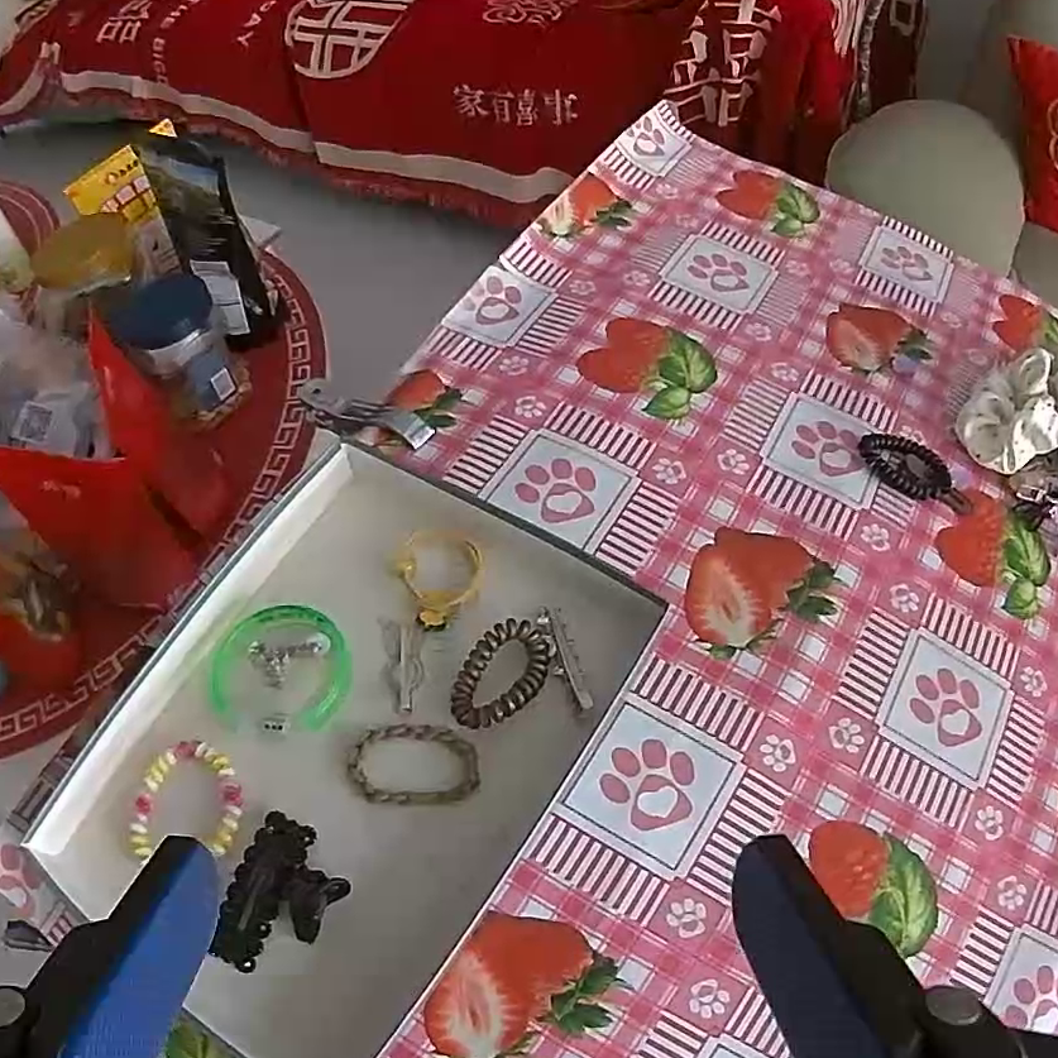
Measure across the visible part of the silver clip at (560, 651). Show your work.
True size ≈ 5.8 cm
Edge pixels: (544, 608), (584, 712)
Size in pixels = sqrt((584 - 544)^2 + (712 - 608)^2) = 111 px
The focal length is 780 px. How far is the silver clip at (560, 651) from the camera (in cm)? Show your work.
Distance from the camera = focal length * true size / size in pixels = 780 * 5.8 / 111 = 40.8 cm
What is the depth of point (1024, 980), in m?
0.299
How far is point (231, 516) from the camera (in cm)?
69.2
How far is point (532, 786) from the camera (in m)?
0.367
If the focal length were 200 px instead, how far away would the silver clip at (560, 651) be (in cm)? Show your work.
Distance from the camera = focal length * true size / size in pixels = 200 * 5.8 / 111 = 10.5 cm
